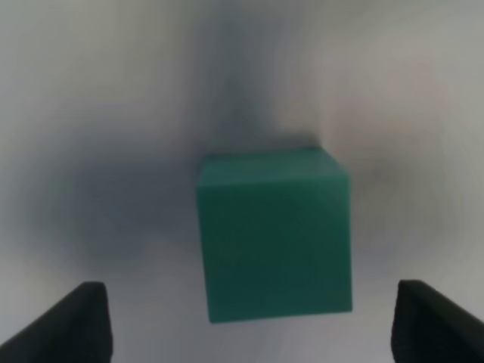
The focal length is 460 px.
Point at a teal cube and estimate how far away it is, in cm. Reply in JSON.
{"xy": [274, 208], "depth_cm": 11.8}
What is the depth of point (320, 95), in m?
0.13
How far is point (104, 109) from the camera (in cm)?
13.4
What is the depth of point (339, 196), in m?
0.12
